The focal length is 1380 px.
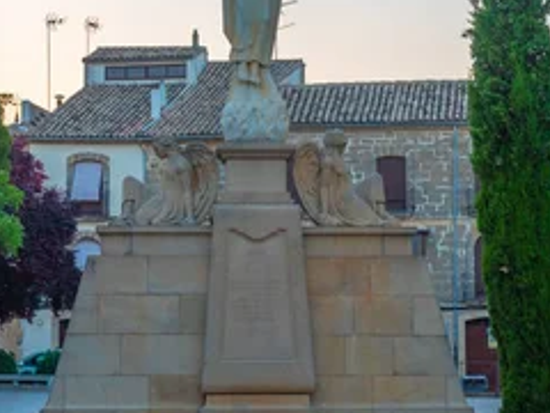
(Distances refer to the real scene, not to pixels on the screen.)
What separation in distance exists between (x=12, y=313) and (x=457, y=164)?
1607 centimetres

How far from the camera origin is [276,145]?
14.4 metres

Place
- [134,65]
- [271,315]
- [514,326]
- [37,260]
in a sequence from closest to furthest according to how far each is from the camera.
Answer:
[271,315]
[514,326]
[37,260]
[134,65]

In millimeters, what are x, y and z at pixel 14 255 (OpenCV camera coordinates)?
(-8052, 1524, 42584)

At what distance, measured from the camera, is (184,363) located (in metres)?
13.9

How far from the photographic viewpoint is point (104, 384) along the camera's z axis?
45.2ft

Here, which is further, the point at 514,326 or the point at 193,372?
the point at 514,326

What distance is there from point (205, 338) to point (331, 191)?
2.05 meters

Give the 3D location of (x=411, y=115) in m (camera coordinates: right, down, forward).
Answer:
(4.70, -3.13, 47.56)

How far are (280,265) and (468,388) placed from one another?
2962 centimetres

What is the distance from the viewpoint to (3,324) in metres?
50.9

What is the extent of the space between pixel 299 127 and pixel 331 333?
33.3m

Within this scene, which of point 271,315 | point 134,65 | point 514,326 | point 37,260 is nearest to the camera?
point 271,315

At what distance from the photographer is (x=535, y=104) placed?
17.1m

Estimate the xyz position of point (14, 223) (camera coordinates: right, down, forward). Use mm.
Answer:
(-7030, 464, 37138)

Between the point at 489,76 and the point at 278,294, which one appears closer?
the point at 278,294

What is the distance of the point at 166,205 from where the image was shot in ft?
47.6

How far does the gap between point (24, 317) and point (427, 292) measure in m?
35.4

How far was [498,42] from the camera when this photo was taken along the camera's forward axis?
57.4 ft

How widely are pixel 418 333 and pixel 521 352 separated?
2.80 m

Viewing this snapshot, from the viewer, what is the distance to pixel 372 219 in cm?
1441

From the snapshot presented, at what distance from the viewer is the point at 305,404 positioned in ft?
44.6
